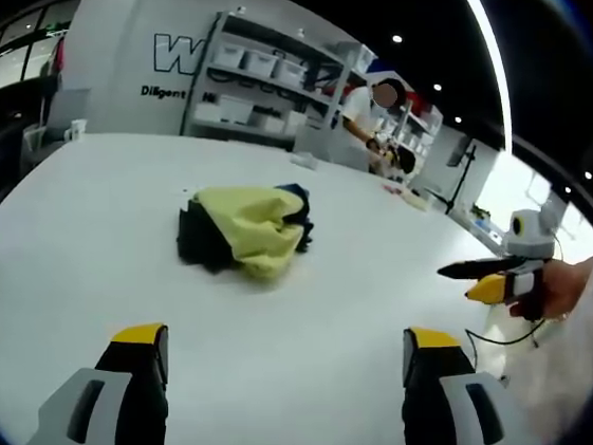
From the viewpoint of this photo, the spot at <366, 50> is 2.2m away.
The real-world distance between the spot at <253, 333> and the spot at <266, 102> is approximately 2.9m.
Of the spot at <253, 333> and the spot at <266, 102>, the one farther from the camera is the spot at <266, 102>.
